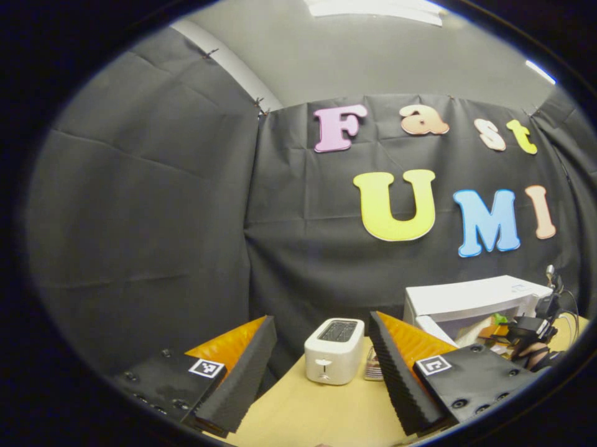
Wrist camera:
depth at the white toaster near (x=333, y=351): 37 centimetres
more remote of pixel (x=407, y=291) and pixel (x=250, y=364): pixel (x=407, y=291)
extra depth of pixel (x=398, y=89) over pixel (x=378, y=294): 98 centimetres
